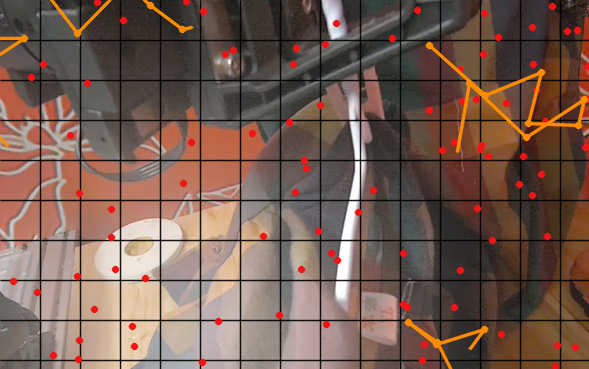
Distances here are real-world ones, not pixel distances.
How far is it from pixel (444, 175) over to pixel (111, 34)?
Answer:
approx. 31.7 cm
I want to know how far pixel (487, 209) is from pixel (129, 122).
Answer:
approx. 32.3 cm
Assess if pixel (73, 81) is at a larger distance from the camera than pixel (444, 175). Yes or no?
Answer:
no
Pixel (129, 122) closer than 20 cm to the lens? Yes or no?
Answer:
yes
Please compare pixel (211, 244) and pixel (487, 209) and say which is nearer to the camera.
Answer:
pixel (487, 209)
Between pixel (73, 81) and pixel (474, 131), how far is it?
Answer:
approx. 34.2 cm
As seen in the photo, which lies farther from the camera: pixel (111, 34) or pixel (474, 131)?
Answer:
pixel (474, 131)
